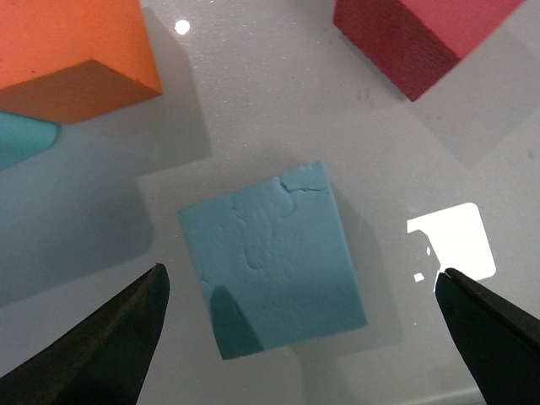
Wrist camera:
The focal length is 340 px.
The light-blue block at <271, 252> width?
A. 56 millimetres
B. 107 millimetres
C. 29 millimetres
A
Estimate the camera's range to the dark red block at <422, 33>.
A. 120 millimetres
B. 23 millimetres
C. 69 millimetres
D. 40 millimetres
A
